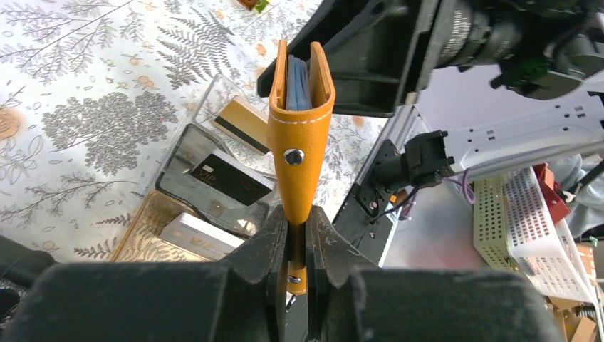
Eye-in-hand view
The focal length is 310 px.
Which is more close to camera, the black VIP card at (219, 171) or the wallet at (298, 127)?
The wallet, it seems.
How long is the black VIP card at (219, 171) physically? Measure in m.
Looks like 0.085m.
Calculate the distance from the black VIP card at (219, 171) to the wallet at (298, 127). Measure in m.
Roughly 0.276m in a straight line.
